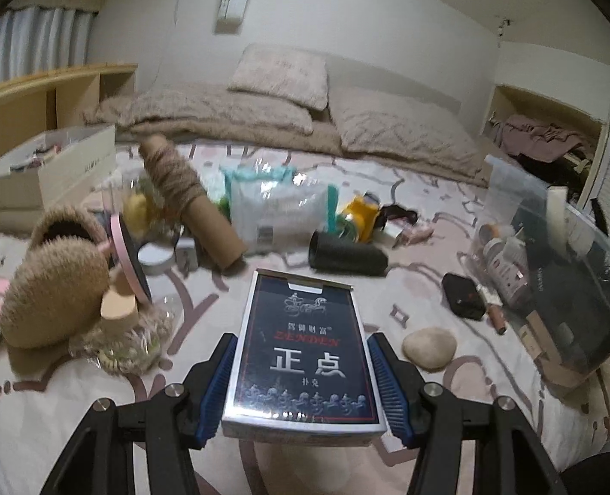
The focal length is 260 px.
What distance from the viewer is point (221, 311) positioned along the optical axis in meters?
0.254

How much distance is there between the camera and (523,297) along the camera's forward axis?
0.286 meters

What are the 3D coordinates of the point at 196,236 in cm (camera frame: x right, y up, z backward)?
(-12.8, 1.5, -29.5)

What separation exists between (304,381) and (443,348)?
0.208 m

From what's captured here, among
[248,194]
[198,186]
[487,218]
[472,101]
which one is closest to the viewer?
[198,186]

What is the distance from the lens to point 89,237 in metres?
0.209

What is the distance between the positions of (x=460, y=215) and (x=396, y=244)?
0.327 meters

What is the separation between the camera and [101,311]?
168mm

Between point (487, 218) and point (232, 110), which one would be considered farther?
point (232, 110)

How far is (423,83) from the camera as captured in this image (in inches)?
43.87

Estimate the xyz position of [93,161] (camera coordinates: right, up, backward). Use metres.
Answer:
(-0.449, 0.197, -0.408)

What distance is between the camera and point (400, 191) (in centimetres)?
66.8

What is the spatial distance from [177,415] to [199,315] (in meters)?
0.194

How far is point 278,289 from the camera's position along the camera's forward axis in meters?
0.135

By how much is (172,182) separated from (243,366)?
259 millimetres

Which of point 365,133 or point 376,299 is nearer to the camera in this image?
point 376,299

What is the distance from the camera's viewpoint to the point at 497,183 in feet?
1.101
